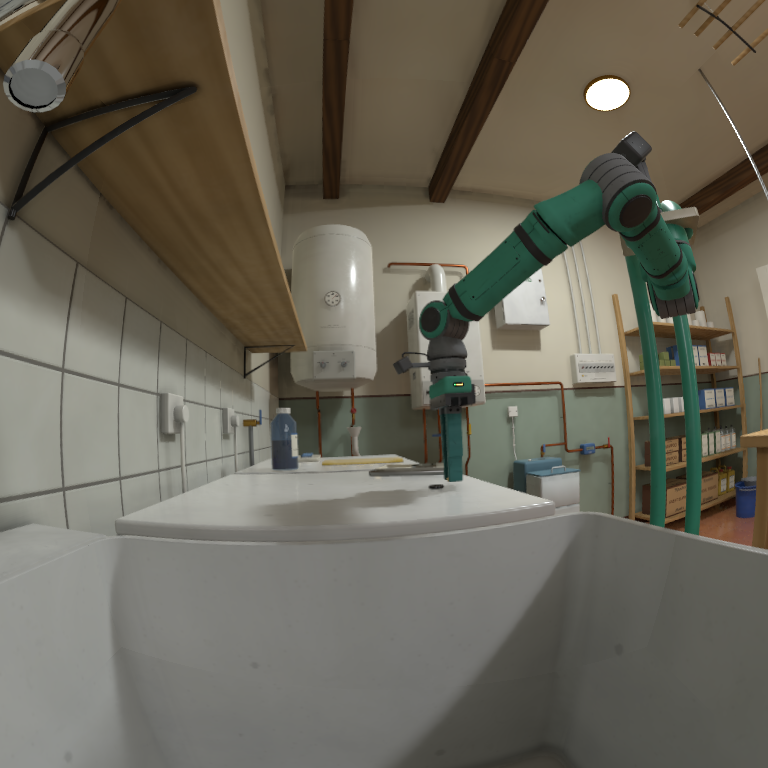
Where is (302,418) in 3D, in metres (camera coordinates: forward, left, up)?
(2.416, 0.515, -0.218)

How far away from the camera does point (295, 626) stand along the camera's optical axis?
0.976ft

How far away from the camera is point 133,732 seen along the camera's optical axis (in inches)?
7.97

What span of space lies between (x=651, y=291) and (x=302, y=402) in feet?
6.759

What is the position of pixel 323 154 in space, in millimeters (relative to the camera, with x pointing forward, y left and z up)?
(2100, 374, 1419)

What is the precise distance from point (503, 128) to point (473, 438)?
2.064 meters

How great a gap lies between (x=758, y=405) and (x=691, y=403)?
8.926 ft

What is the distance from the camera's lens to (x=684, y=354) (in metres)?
1.073

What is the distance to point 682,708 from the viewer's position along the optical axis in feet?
0.518

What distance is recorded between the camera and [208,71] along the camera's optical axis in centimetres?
26.5

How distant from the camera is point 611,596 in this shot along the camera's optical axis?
28.4cm

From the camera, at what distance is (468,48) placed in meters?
1.412

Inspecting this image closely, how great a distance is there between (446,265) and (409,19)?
164.3 centimetres

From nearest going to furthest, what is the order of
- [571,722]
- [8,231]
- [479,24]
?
[8,231] < [571,722] < [479,24]

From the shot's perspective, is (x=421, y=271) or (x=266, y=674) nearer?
(x=266, y=674)

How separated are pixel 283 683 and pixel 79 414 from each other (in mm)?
410

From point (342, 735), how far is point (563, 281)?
123.64 inches

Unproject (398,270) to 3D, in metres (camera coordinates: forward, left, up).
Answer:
(2.622, -0.101, 0.788)

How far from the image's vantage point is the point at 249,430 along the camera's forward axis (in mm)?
1391

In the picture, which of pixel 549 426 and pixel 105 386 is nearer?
pixel 105 386

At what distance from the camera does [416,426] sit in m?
2.502

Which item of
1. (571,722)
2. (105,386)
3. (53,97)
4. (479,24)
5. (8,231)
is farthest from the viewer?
(479,24)
